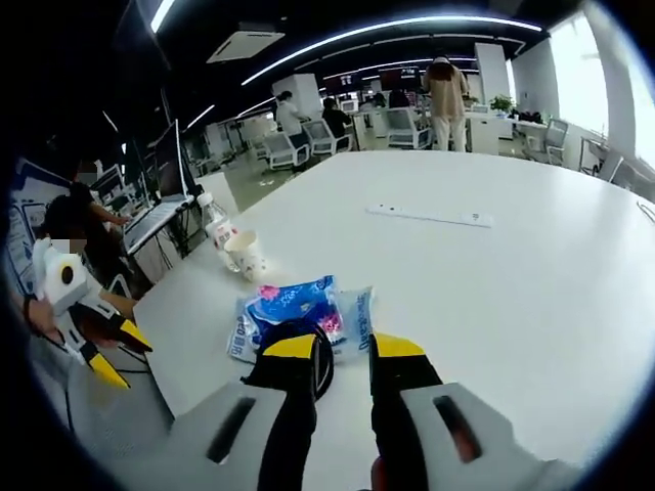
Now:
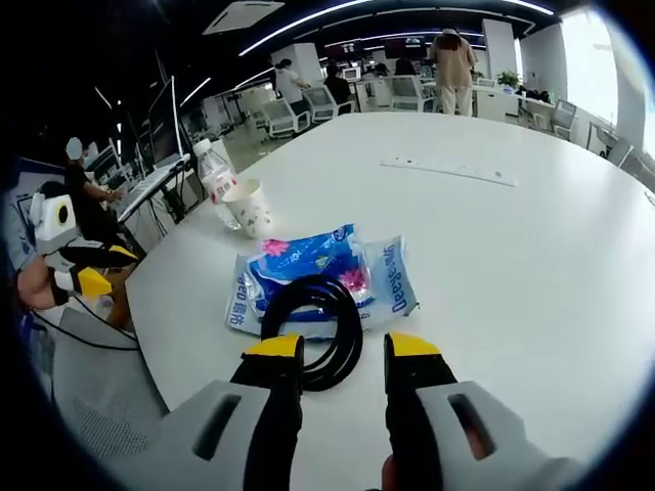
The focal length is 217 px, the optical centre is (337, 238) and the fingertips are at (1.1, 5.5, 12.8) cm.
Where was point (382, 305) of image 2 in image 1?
[351, 344]
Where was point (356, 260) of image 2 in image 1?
[332, 308]
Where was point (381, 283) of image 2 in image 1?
[352, 326]
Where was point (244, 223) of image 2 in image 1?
[243, 269]
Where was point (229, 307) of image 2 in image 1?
[231, 340]
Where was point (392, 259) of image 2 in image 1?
[362, 306]
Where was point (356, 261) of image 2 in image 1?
[332, 308]
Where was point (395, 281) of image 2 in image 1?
[362, 325]
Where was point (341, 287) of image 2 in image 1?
[319, 329]
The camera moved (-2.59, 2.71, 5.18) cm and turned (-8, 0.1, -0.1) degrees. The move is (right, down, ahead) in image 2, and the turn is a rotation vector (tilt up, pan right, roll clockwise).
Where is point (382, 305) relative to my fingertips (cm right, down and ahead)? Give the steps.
In image 1: (351, 344)
Lens distortion: small
Corrected for the turn = (351, 344) rotated by (8, -0.1, 0.1) degrees = (350, 309)
Disparity in x = 350 - 382 = -32 px
Pixels from centre = 350 - 337 = 13 px
Depth = (focal length × move right - pixels from centre × move ahead) / disparity = (217 × (-2.59) - 13 × 5.18) / (-32) = (-562.03 - 67.34) / (-32) = -629.37 / (-32) = 19.7 cm
Right of the camera ≈ 4.3 cm
Down from the camera ≈ 6.4 cm
Offset = (right, down, depth) - fingertips = (4.3, 6.4, 19.7) - (1.1, 5.5, 12.8) = (3.2, 0.9, 6.9) cm
Between the fingers? no
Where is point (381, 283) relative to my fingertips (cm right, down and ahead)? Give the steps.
In image 1: (352, 326)
Lens distortion: small
Corrected for the turn = (352, 326) rotated by (8, -0.1, 0.1) degrees = (351, 292)
Disparity in x = 351 - 381 = -30 px
Pixels from centre = 351 - 337 = 14 px
Depth = (focal length × move right - pixels from centre × move ahead) / disparity = (217 × (-2.59) - 14 × 5.18) / (-30) = (-562.03 - 72.52) / (-30) = -634.55 / (-30) = 21.2 cm
Right of the camera ≈ 4.4 cm
Down from the camera ≈ 4.5 cm
Offset = (right, down, depth) - fingertips = (4.4, 4.5, 21.2) - (1.1, 5.5, 12.8) = (3.3, -1.0, 8.4) cm
Between the fingers? no
